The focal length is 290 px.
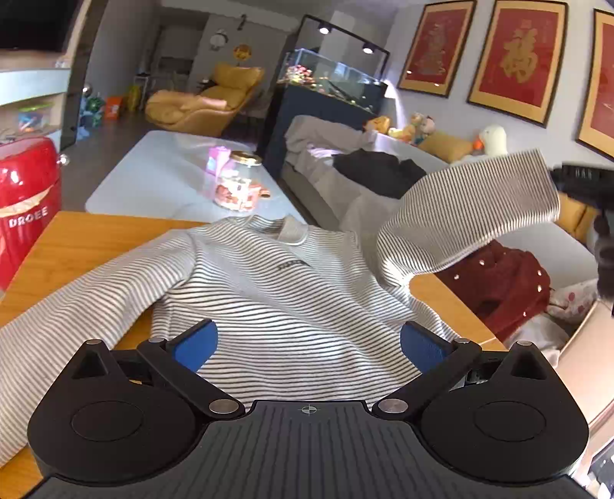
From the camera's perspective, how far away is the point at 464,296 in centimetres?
70.6

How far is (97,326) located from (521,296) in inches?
33.26

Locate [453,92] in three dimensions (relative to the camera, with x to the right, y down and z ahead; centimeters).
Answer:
(111.2, -123.5, 173.9)

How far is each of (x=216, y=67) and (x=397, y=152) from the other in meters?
1.96

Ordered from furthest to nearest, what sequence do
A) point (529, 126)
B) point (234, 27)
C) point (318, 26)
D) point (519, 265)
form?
point (234, 27)
point (318, 26)
point (529, 126)
point (519, 265)

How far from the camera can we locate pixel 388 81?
7.967ft

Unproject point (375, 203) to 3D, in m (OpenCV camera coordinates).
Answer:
(0.297, -0.225, 1.245)

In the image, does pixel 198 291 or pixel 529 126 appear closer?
pixel 198 291

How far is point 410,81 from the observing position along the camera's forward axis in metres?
2.16

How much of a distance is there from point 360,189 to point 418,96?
145.4cm

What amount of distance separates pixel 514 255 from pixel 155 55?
6712 millimetres

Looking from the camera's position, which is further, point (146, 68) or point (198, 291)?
point (146, 68)

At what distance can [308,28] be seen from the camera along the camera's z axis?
2.21m

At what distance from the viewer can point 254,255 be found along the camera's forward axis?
269 mm

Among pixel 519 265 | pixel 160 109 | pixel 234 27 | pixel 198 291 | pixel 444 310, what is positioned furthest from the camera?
pixel 234 27

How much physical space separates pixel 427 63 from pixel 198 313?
269.0 centimetres

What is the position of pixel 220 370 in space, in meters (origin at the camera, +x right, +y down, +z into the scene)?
(-0.061, 0.081, 0.181)

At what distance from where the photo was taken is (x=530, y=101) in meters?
1.17

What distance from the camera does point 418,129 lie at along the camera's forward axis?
2.01 meters

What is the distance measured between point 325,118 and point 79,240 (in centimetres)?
243.4

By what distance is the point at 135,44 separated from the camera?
315.8 centimetres

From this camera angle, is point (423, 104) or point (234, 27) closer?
point (423, 104)

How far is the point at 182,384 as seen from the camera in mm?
66
